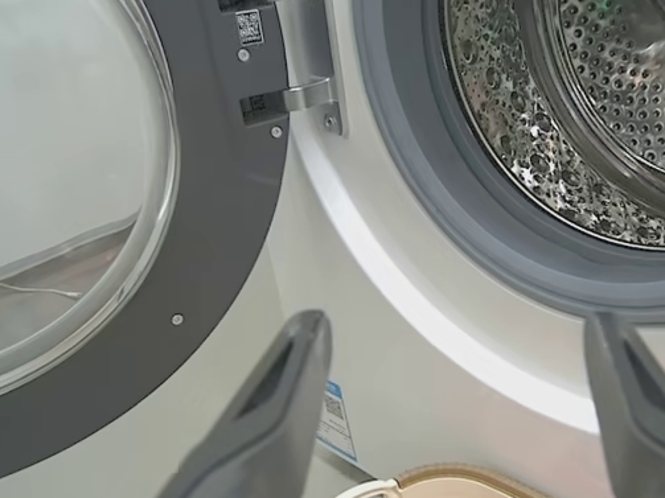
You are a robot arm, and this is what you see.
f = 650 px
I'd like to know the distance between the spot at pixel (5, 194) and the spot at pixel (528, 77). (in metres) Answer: 0.522 metres.
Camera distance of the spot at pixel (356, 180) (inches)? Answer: 18.7 inches.
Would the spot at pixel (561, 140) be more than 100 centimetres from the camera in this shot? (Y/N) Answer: N.
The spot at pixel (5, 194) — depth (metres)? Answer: 0.370 metres.
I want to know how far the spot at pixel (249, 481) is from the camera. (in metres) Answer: 0.075 metres.
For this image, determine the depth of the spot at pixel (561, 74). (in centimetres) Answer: 70.4 centimetres.
